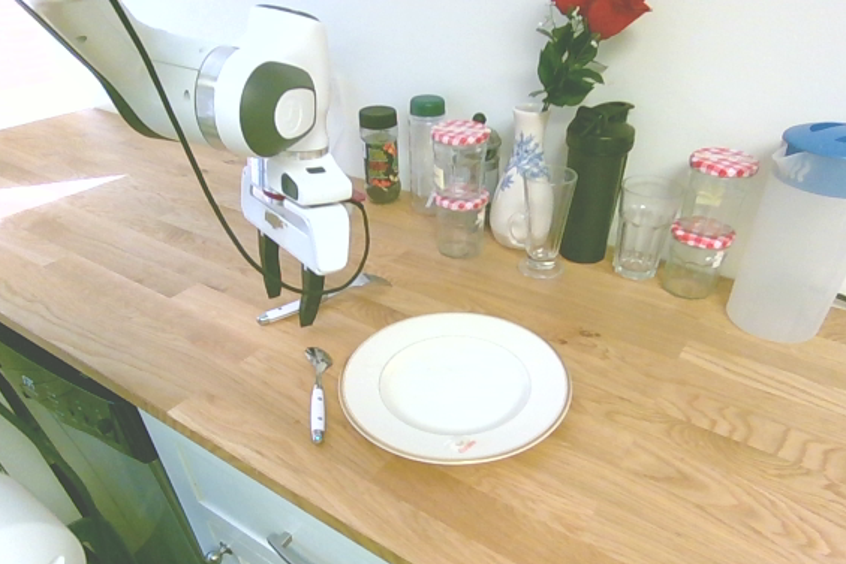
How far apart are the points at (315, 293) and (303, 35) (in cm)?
28.0
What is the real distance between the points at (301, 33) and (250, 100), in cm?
11.0
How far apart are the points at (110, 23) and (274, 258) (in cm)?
32.9
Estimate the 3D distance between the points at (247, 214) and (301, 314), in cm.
15.1
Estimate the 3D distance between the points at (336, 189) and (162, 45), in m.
0.199
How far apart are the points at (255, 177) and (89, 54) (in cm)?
19.7
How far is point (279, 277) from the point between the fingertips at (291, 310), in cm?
5.0
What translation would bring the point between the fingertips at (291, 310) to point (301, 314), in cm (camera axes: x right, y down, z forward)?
2.4, 0.9, -4.4
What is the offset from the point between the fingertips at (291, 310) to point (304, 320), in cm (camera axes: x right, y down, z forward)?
2.7, 1.6, -4.0
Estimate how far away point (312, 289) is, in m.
0.718
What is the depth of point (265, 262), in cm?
77.7
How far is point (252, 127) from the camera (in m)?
0.530
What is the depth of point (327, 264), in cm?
66.0
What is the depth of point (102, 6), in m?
0.470
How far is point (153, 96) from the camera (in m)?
0.537
